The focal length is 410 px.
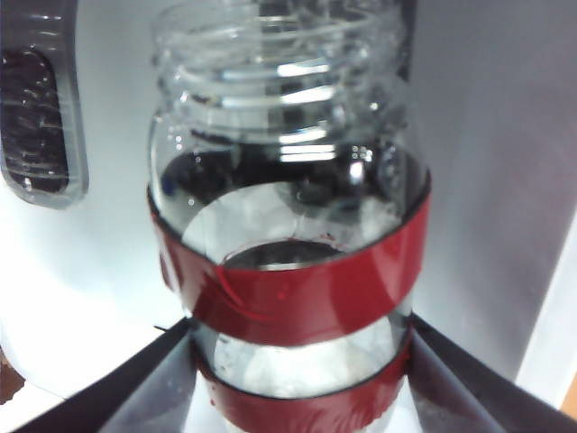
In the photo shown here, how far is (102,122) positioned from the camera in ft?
0.505

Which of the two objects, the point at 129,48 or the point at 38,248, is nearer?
the point at 129,48

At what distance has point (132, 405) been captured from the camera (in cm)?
7.4

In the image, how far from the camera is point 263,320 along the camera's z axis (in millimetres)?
73

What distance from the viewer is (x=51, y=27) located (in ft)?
0.420

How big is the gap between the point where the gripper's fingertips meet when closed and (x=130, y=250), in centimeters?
13.7

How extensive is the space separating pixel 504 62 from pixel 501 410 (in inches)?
3.07

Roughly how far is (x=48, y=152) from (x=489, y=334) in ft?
0.513

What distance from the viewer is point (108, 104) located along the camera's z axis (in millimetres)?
148

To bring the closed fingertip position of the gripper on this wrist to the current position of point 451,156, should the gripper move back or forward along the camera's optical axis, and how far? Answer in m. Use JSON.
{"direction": "forward", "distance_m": 0.025}

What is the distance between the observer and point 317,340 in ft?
0.247

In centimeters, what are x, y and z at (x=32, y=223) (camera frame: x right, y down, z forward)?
(-13.3, 0.4, 20.9)

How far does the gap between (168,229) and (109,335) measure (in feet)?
0.704

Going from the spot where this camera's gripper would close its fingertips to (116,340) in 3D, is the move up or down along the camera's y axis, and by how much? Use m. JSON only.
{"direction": "down", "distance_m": 0.040}

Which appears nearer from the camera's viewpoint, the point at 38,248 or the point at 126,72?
the point at 126,72

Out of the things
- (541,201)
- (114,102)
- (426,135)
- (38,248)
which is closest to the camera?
(541,201)

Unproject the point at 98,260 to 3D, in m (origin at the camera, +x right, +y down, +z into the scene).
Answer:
(-0.109, 0.025, 0.230)

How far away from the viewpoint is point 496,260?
11.8cm

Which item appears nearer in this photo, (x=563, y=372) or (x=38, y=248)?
(x=563, y=372)

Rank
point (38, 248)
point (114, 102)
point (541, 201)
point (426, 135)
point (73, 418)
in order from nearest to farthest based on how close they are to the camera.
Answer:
1. point (73, 418)
2. point (541, 201)
3. point (426, 135)
4. point (114, 102)
5. point (38, 248)

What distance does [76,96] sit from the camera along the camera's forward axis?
0.139m

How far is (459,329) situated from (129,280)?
6.75 inches

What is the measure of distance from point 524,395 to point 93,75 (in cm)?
14.9

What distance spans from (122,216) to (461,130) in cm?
15.0

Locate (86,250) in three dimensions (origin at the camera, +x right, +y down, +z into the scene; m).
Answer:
(-0.116, 0.019, 0.229)

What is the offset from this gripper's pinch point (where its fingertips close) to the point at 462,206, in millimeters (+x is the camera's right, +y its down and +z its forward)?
(60, -40, 28)

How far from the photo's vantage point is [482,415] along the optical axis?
63mm
